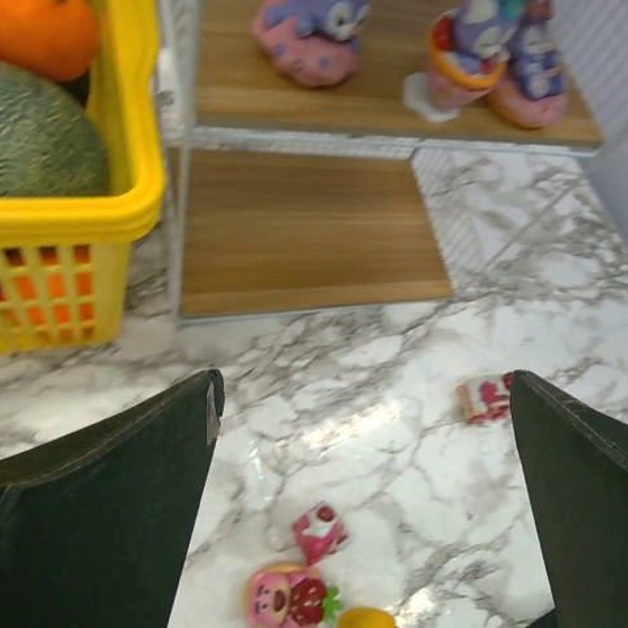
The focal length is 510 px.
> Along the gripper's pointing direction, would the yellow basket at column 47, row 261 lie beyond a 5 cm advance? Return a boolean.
true
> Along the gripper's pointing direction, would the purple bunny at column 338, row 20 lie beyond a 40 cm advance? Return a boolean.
false
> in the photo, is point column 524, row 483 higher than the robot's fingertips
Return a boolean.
false
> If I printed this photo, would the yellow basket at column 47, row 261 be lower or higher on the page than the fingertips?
higher
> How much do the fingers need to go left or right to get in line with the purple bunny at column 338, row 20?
2 cm left
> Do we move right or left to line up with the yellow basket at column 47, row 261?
left
